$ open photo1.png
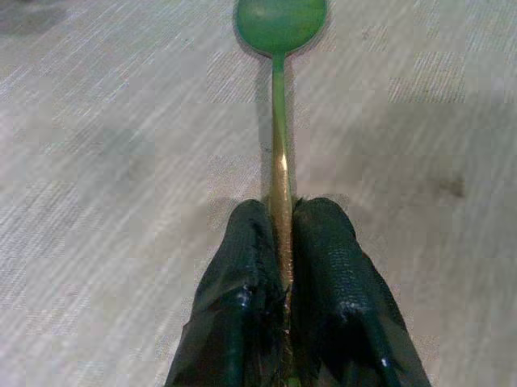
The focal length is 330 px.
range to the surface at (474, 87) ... 12.0 centimeters
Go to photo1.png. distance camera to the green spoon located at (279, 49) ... 12.7 centimeters
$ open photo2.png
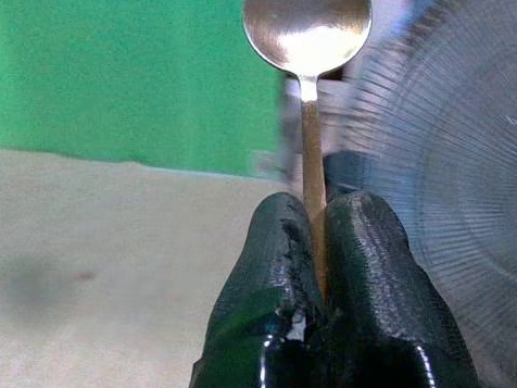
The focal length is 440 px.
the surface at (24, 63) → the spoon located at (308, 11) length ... 36.3 centimeters
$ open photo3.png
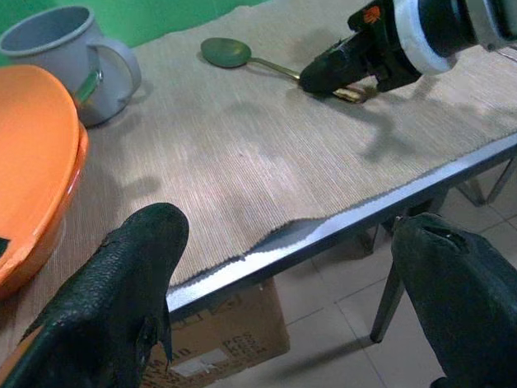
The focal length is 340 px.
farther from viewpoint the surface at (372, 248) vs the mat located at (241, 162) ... the surface at (372, 248)
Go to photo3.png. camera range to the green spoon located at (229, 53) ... 33.2 centimeters
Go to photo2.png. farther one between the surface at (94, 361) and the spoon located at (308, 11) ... the surface at (94, 361)
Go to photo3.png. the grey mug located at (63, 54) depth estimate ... 24.6 centimeters
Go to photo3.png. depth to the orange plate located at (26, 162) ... 19.0 centimeters
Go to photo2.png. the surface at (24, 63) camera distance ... 40.5 centimeters
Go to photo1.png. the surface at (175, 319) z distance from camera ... 9.6 centimeters
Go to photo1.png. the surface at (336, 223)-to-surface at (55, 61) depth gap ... 4.3 centimeters
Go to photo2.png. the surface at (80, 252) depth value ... 32.1 centimeters
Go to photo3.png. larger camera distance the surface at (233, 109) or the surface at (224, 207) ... the surface at (233, 109)
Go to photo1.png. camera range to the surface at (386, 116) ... 11.7 centimeters
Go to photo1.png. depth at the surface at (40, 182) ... 11.5 centimeters
